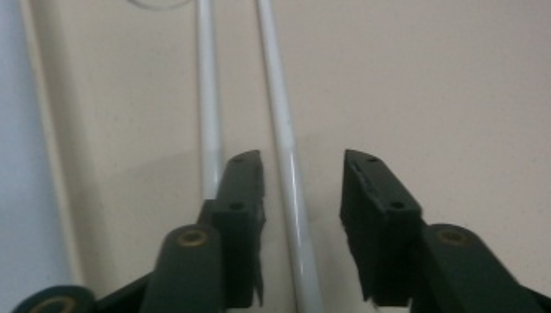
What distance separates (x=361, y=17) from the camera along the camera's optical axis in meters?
0.159

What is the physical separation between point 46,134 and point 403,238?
0.330ft

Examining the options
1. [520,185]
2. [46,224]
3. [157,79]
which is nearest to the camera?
[46,224]

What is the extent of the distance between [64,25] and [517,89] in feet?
0.644

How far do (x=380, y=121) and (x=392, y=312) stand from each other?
0.070m

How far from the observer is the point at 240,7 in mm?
140

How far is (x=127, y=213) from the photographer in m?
0.101

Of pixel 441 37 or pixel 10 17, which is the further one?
pixel 441 37

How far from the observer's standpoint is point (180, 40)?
0.127 meters

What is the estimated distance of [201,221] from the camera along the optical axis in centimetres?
7.5

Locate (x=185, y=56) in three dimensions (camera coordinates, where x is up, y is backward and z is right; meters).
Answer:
(0.035, -0.125, -0.032)

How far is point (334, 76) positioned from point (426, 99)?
4.3cm

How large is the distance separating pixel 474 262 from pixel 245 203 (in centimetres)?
4.3

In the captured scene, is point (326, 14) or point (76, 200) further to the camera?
point (326, 14)

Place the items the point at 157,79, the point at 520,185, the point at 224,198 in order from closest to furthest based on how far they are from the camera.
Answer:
the point at 224,198, the point at 157,79, the point at 520,185

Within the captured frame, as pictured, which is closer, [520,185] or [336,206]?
[336,206]

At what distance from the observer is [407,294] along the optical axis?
7.6 centimetres

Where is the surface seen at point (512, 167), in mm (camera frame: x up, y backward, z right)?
(-5, -155, 102)

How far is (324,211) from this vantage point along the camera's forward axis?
0.101m

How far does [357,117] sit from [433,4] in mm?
93

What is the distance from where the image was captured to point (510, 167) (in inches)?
6.10

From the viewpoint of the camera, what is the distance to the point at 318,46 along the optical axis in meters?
0.145

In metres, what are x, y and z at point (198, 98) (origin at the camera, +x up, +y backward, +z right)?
(0.020, -0.121, -0.026)
